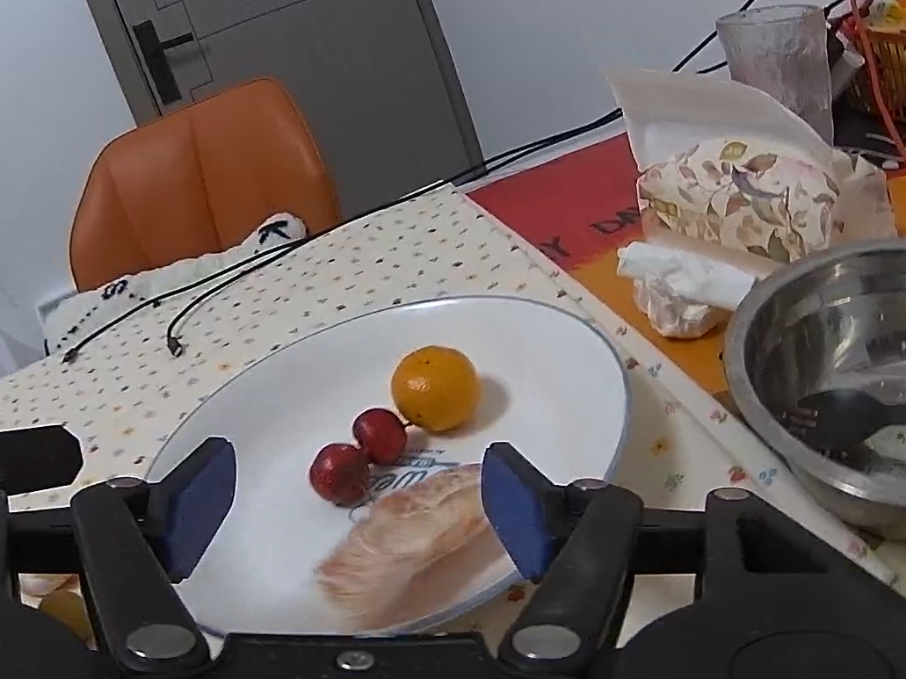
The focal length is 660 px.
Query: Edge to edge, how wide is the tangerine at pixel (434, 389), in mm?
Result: The breadth of the tangerine at pixel (434, 389) is about 39 mm.
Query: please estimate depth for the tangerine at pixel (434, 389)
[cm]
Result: The depth of the tangerine at pixel (434, 389) is 27.9 cm.
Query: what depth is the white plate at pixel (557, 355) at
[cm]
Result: The white plate at pixel (557, 355) is at a depth of 27.2 cm.
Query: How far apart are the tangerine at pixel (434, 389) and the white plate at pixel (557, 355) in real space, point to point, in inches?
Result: As the crow flies, the tangerine at pixel (434, 389) to the white plate at pixel (557, 355) is 2.2 in.
